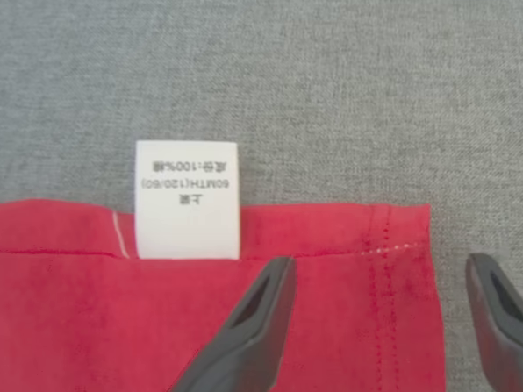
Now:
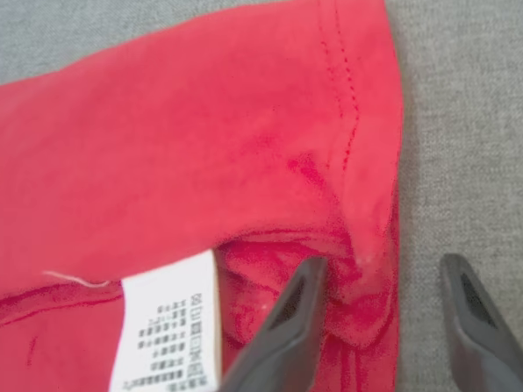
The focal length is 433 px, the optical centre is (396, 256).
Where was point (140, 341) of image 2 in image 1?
out of view
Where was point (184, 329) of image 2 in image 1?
out of view
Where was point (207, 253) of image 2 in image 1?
out of view
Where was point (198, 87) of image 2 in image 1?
hidden
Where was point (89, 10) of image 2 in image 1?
[30, 170]
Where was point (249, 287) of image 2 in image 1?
out of view
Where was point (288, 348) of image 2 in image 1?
on the gripper
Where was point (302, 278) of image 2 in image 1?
on the gripper
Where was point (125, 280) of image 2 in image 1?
out of view
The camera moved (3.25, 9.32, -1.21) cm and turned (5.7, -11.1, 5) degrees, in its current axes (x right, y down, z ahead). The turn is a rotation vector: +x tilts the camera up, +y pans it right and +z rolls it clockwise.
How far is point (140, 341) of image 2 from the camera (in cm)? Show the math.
Same point in image 1: out of view, so can't triangulate
Estimated depth ≈ 10.4 cm
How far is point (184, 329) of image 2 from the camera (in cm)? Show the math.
Same point in image 1: out of view, so can't triangulate
Estimated depth ≈ 10.2 cm
